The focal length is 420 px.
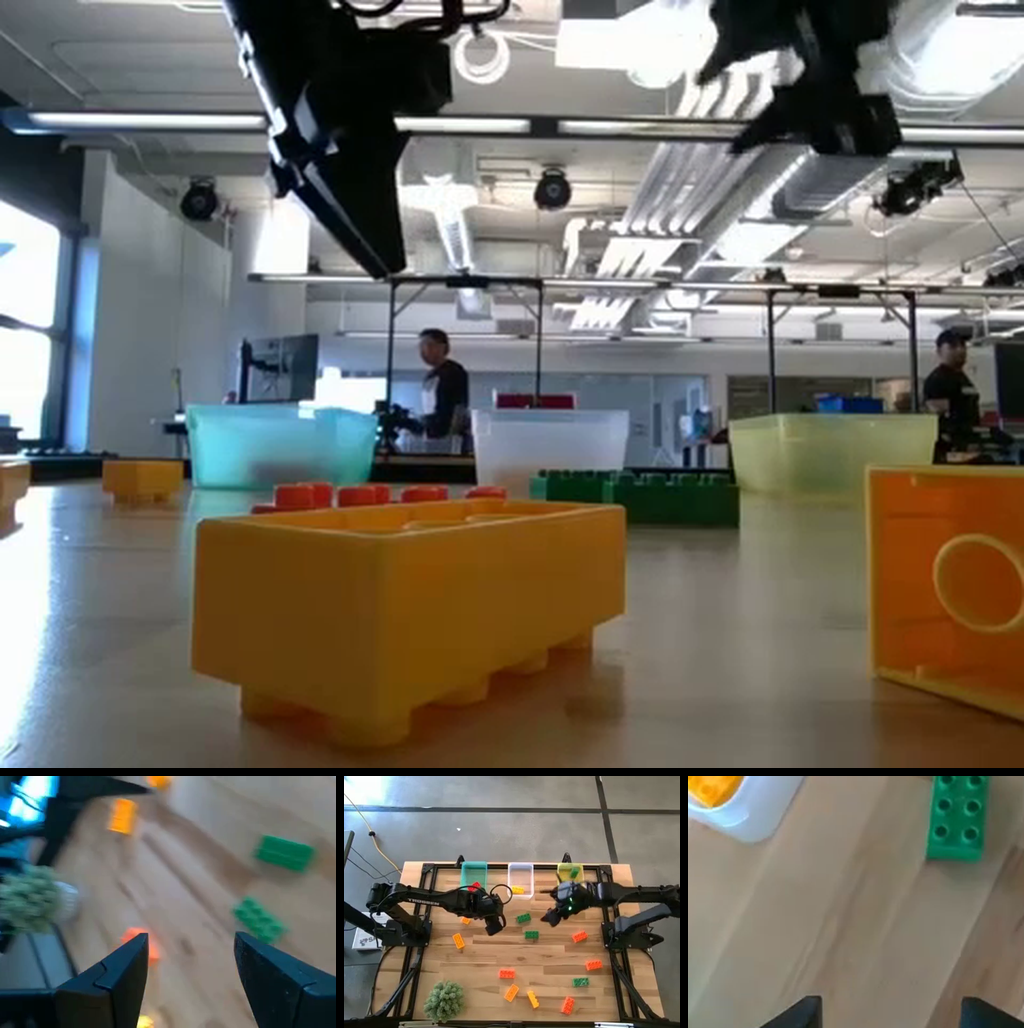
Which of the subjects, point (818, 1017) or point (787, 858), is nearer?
point (818, 1017)

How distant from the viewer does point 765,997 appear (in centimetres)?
25.5

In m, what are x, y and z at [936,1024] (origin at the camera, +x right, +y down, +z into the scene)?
(0.047, 0.071, 0.236)

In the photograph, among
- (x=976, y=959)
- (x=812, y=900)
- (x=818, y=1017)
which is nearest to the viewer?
(x=818, y=1017)

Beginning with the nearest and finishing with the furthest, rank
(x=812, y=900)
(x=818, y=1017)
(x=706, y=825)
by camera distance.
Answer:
(x=818, y=1017) < (x=812, y=900) < (x=706, y=825)

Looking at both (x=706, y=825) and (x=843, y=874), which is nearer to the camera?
(x=843, y=874)

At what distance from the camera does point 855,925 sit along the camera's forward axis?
25.7cm

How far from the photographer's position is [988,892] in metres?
0.25

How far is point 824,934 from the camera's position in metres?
0.26

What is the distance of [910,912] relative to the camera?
0.25 meters

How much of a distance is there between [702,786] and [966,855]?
0.548 ft

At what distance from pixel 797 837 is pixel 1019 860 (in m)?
0.14

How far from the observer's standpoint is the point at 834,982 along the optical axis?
0.821ft

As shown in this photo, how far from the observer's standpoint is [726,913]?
272mm

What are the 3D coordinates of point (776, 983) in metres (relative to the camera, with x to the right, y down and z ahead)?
(-0.049, 0.050, 0.256)

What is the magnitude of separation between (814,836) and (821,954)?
0.252 ft

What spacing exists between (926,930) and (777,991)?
0.10m

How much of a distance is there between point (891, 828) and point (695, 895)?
0.14 metres

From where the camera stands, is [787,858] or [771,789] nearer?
[771,789]

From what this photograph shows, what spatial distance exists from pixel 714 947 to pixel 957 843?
0.533ft

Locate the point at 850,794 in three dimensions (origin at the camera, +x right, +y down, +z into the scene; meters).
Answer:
(-0.004, -0.068, 0.277)

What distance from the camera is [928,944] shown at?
247mm

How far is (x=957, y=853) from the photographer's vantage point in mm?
245
